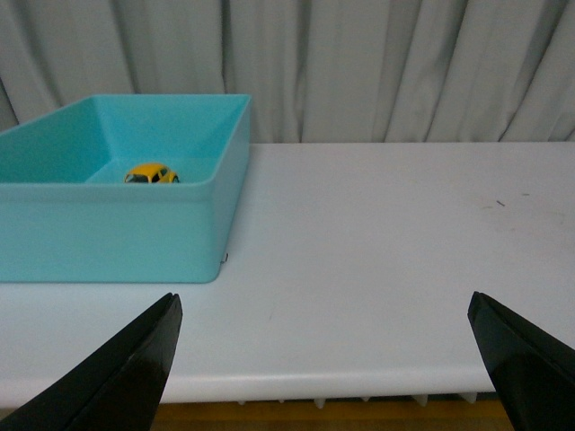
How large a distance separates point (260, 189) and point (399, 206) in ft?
0.646

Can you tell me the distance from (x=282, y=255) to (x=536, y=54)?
0.530 meters

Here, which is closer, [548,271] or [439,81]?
[548,271]

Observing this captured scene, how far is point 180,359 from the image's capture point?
28.6 centimetres

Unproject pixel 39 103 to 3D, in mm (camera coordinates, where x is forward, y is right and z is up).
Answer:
(560, -390, 185)

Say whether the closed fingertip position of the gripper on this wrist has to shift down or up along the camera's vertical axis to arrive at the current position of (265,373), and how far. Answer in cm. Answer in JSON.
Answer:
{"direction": "down", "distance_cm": 9.7}

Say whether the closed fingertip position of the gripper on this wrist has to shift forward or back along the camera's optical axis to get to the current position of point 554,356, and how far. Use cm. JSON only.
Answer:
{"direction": "back", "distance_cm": 2.9}

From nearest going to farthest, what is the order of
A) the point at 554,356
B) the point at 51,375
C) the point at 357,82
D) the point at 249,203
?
the point at 554,356 < the point at 51,375 < the point at 249,203 < the point at 357,82

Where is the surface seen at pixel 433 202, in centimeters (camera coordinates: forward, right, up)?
(50.2, 20.5, 2.6)

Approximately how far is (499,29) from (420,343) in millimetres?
492

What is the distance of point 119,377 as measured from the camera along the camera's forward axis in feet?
0.228

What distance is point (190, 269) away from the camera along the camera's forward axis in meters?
0.345

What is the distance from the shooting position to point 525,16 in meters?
0.517

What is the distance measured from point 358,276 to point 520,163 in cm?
43.2

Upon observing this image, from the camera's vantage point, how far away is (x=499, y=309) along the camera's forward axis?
0.293ft

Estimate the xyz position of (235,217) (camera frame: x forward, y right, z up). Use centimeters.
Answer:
(45.9, -6.5, 0.4)

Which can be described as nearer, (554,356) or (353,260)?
(554,356)

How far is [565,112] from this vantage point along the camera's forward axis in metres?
0.618

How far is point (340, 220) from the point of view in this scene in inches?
18.37

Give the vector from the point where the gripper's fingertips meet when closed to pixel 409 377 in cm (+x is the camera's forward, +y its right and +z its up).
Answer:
(17.8, 8.7, -10.2)

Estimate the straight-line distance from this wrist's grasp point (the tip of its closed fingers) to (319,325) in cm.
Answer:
22.6

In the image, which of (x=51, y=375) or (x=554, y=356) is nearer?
(x=554, y=356)

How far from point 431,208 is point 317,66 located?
0.276 meters

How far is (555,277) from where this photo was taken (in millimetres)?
376

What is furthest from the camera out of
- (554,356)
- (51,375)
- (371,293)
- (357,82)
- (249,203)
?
(357,82)

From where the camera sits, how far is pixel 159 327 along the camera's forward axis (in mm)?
85
